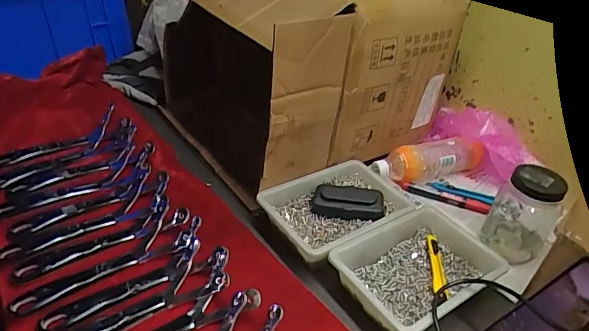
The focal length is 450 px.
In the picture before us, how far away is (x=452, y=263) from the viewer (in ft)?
2.080

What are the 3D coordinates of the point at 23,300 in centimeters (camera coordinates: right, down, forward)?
(-31.9, 15.9, 52.6)

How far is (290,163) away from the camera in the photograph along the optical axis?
0.676m

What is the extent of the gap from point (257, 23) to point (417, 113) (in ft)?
1.112

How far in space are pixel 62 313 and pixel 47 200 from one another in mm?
218

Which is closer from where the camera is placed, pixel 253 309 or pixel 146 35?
pixel 253 309

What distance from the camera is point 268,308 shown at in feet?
1.723

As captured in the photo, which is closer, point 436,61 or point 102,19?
point 436,61

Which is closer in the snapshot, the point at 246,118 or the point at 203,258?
the point at 203,258

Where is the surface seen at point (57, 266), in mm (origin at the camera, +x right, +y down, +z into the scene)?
(-303, 129, 570)

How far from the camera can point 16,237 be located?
606 mm

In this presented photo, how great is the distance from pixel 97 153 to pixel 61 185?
0.100 meters

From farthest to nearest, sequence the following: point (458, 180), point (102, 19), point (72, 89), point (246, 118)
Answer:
point (246, 118) > point (102, 19) > point (72, 89) > point (458, 180)

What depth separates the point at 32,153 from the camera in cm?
75.4

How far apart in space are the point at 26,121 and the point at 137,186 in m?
0.374

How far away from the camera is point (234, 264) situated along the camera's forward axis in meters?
0.604

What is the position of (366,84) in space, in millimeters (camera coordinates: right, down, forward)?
(111, -125, 685)

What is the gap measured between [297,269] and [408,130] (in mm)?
356

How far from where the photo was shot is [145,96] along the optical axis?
0.960m

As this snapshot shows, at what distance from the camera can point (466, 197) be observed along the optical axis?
2.516ft

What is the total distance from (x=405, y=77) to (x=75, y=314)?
1.912 feet

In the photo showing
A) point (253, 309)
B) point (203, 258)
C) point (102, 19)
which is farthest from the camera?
point (102, 19)

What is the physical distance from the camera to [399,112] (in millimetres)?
782
